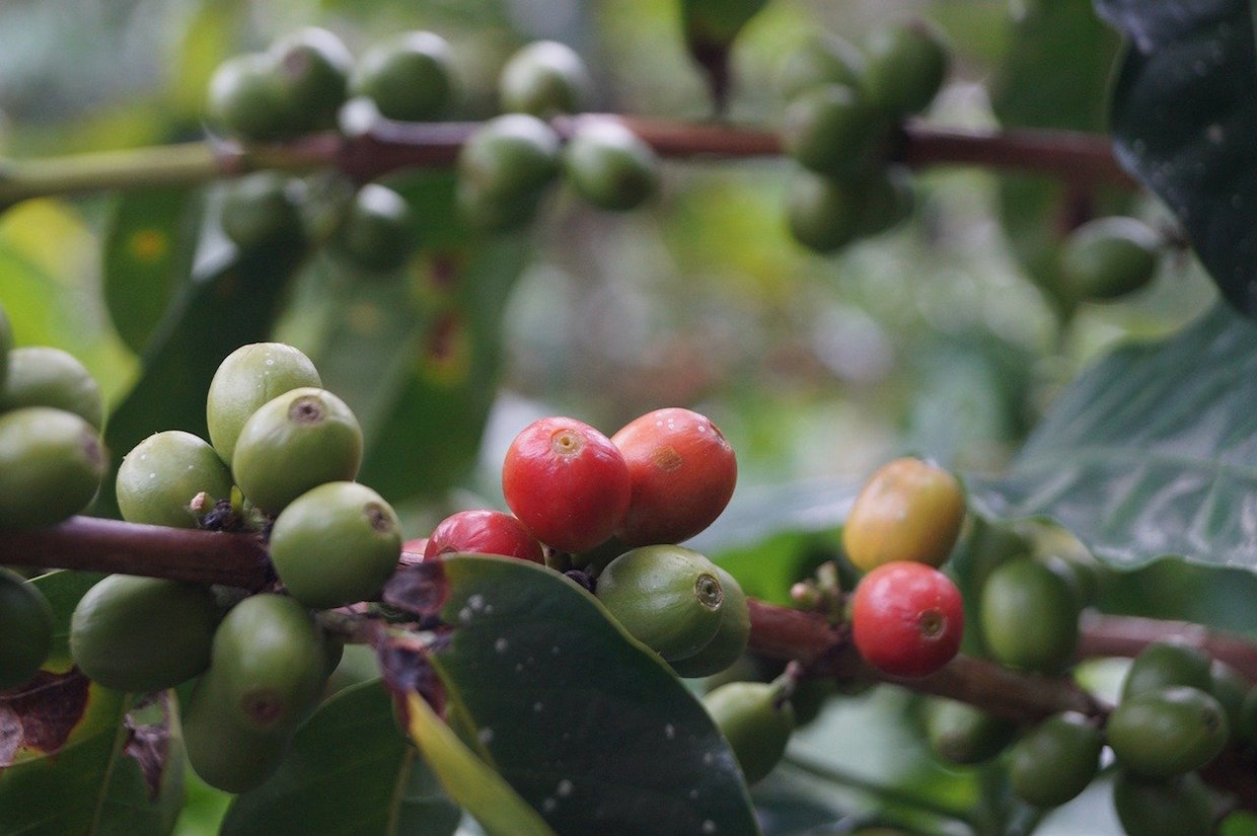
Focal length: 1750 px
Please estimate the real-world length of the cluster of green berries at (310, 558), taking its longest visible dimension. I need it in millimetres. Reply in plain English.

Tip to tip, the cluster of green berries at (310, 558) measures about 41 millimetres.

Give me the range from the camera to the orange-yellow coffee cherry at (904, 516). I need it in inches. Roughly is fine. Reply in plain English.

The z-distance from the camera to the orange-yellow coffee cherry at (904, 516) is 8 inches.

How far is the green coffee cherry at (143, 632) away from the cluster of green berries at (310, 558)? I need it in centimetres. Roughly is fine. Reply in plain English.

distance from the green coffee cherry at (143, 632) to the cluster of green berries at (310, 558) is roughly 2 centimetres

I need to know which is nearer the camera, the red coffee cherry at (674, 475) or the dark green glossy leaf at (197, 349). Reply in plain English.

For the red coffee cherry at (674, 475) versus the dark green glossy leaf at (197, 349), closer to the camera is the red coffee cherry.

